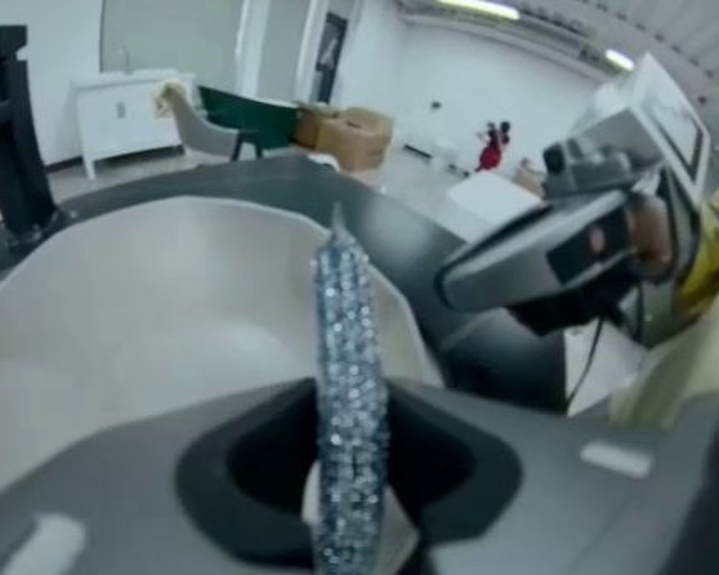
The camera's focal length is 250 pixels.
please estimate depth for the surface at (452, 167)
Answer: Roughly 4.242 meters.
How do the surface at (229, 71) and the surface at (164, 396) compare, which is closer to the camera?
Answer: The surface at (164, 396).
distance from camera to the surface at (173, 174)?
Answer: Roughly 0.252 meters.
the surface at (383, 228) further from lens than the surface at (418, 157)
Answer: No.
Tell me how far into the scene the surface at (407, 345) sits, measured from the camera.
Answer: Roughly 0.166 meters.
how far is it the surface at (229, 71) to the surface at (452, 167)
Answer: Roughly 3.935 meters.
